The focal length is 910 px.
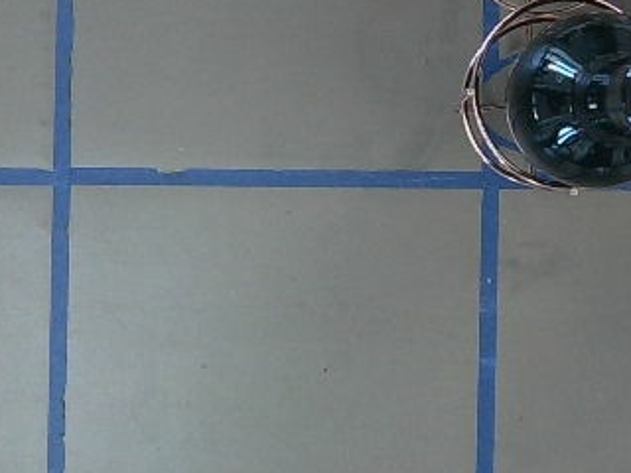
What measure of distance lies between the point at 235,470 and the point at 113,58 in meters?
0.246

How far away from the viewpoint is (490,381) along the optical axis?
1.717 feet

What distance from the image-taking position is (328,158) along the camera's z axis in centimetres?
52.2

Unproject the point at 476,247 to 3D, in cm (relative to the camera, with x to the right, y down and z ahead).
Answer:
(9.2, 0.6, 51.8)

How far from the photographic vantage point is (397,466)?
533 mm

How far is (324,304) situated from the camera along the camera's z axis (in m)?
0.529

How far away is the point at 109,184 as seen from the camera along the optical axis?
53.5cm

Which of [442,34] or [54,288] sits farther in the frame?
[54,288]

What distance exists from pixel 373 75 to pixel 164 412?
0.745 ft

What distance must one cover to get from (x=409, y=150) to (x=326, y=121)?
0.050 metres

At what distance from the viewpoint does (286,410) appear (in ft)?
1.760

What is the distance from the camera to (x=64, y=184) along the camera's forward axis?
53.8cm

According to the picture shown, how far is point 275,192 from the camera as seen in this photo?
527 mm

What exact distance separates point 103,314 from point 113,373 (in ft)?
0.113

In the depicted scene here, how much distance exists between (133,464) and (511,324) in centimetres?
23.1

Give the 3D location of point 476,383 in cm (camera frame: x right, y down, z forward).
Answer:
(9.2, 8.4, 52.4)

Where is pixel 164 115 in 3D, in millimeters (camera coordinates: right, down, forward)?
(-86, -70, 529)

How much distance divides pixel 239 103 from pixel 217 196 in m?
0.055

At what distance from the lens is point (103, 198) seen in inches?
21.11
